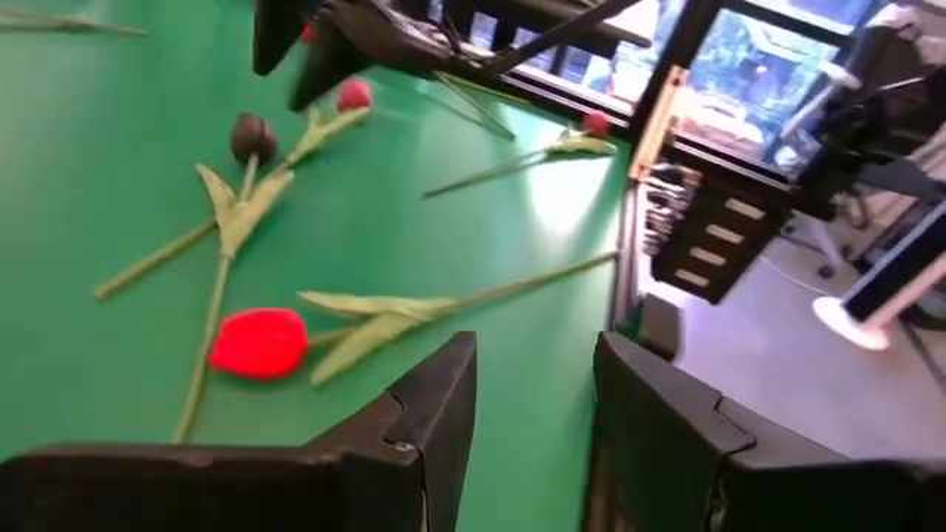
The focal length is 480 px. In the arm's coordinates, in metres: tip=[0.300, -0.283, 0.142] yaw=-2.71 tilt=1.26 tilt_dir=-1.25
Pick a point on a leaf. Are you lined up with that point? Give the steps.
Leaf: at (346, 305)
Going straight down, the gripper lands: below the picture
Gap right in the picture ≈ -0.050 m
Gap up in the picture ≈ 0.134 m
Picture right, in the arm's axes = (cos(yaw), sin(yaw)) = (cos(-2.71), sin(-2.71)) = (-0.908, -0.418)
Picture up, in the arm's axes = (-sin(yaw), cos(yaw)) = (0.418, -0.908)
Move = gap right · picture right + gap up · picture up = -0.050 · (-0.908, -0.418) + 0.134 · (0.418, -0.908) = (0.101, -0.101) m
Goal = tip + move = (0.300, -0.283) + (0.101, -0.101) = (0.401, -0.384) m
Distance to move = √(0.101² + (-0.101)²) = 0.143 m
Lined up (within 0.02 m)? 0.143 ≥ 0.02, so no
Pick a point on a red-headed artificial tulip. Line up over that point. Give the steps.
Red-headed artificial tulip: at (260, 345)
Going straight down, the gripper lands: below the picture
Gap right in the picture ≈ -0.086 m
Gap up in the picture ≈ 0.096 m
Picture right, in the arm's axes = (cos(yaw), sin(yaw)) = (cos(-2.71), sin(-2.71)) = (-0.908, -0.418)
Picture up, in the arm's axes = (-sin(yaw), cos(yaw)) = (0.418, -0.908)
Move = gap right · picture right + gap up · picture up = -0.086 · (-0.908, -0.418) + 0.096 · (0.418, -0.908) = (0.118, -0.051) m
Goal = tip + move = (0.300, -0.283) + (0.118, -0.051) = (0.418, -0.334) m
Distance to move = √(0.118² + (-0.051)²) = 0.129 m
Lined up before moving (within 0.02 m)? 0.129 ≥ 0.02, so no
